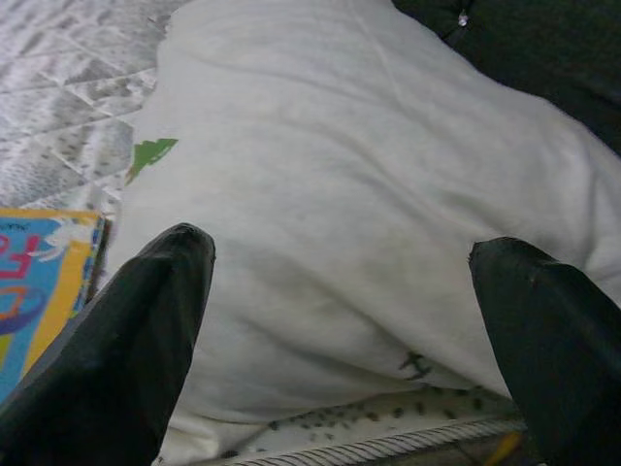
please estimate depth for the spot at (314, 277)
about 19.2cm
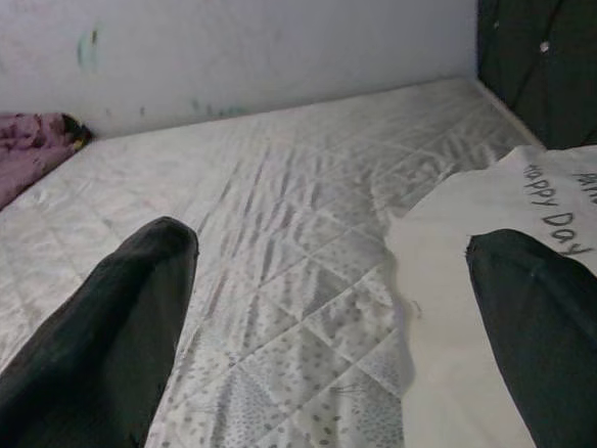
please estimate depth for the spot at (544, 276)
about 7.4cm
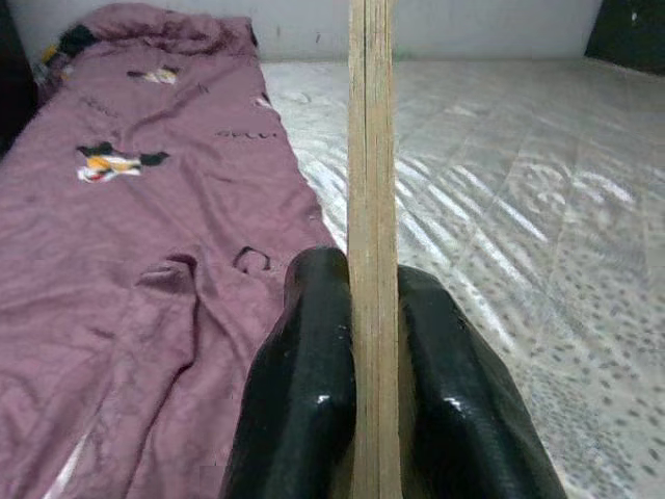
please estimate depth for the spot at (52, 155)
about 63.3cm
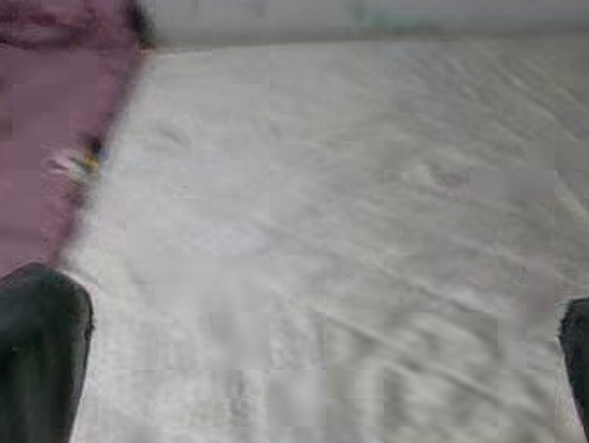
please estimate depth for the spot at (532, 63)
about 127.6cm
